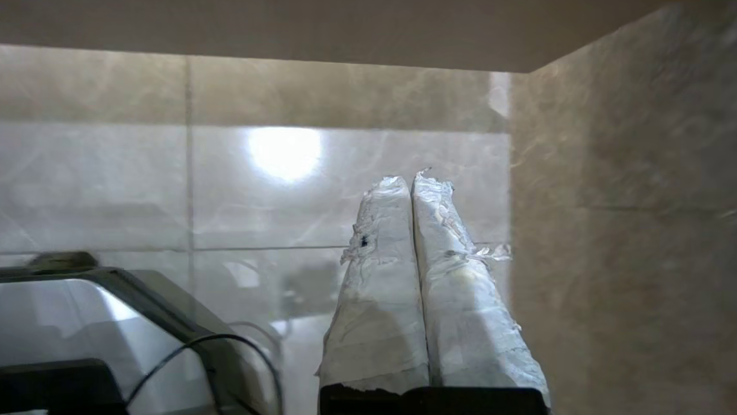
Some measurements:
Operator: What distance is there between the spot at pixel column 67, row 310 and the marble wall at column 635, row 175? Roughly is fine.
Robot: Approximately 66cm.
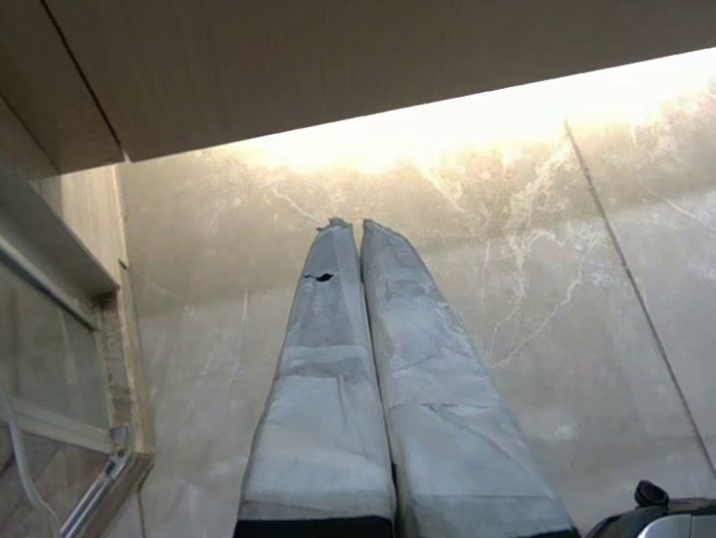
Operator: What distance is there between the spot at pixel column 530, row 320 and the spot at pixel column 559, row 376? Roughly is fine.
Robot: Approximately 7cm.
